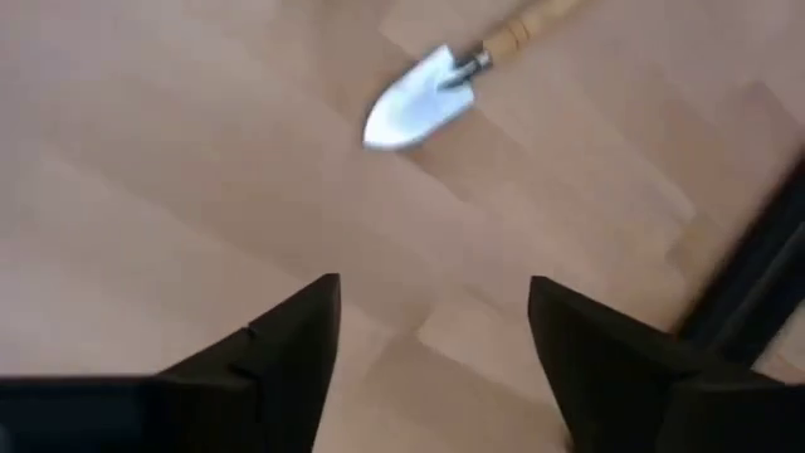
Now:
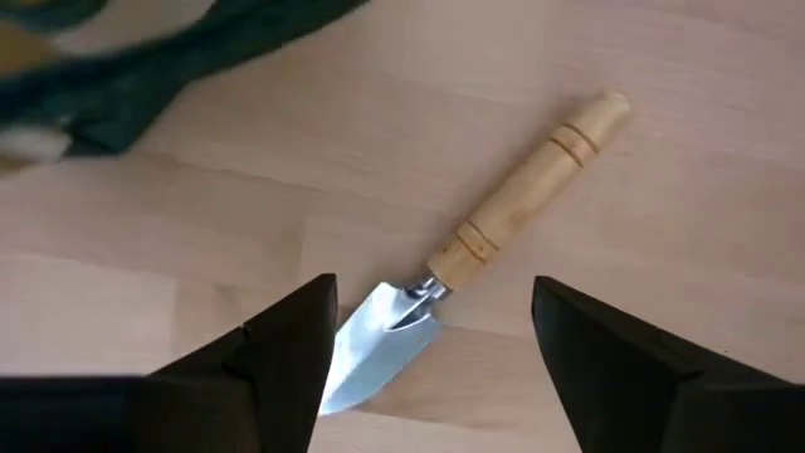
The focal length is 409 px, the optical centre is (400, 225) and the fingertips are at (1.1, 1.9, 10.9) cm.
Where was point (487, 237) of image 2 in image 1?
[526, 27]
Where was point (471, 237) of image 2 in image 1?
[516, 26]
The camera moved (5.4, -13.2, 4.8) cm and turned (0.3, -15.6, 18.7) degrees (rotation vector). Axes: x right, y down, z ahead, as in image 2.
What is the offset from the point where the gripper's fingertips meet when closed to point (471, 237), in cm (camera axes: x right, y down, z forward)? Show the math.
In image 1: (516, 26)
Lens distortion: small
With the camera's turn undone = (516, 26) rotated by (-0.3, 15.6, -18.7) degrees = (566, -39)
Parallax in y = -39 - 237 = -276 px
Pixels from centre = -39 - 225 = -264 px
Depth = (focal length * move down - pixels from centre * move ahead) / parallax = (409 * (-13.2) - (-264) * 4.8) / (-276) = (-5398.8 - (-1267.2)) / (-276) = -4131.6 / (-276) = 15.0 cm
Right of the camera = (x - centre x) * depth / focal length = (471 - 400) * 15.0 / 409 = 2.6 cm
Down from the camera = (y - centre y) * depth / focal length = (237 - 225) * 15.0 / 409 = 0.4 cm
From the fingertips = (right, down, depth) - fingertips = (2.6, 0.4, 15.0) - (1.1, 1.9, 10.9) = (1.5, -1.5, 4.1) cm
Between the fingers? no
